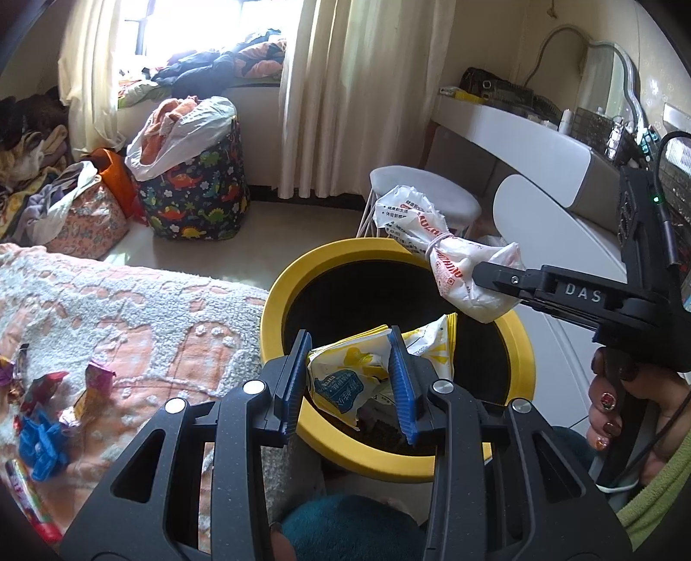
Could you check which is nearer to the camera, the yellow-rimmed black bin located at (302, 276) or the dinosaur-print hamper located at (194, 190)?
yellow-rimmed black bin
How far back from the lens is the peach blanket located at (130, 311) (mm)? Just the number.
209
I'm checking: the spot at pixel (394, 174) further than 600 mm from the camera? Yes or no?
yes
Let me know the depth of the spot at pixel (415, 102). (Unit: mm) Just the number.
958
